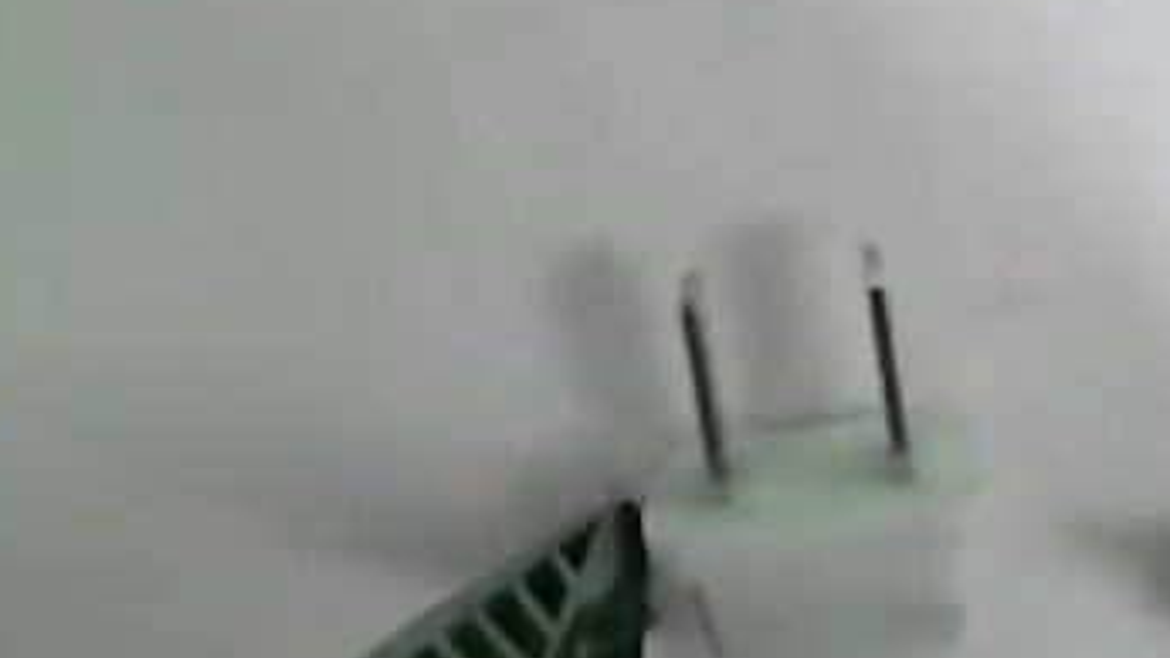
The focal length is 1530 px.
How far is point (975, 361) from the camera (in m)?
0.133
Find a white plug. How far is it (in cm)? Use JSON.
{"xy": [808, 534], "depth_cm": 13.1}
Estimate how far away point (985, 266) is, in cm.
12.9
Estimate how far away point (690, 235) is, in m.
0.129
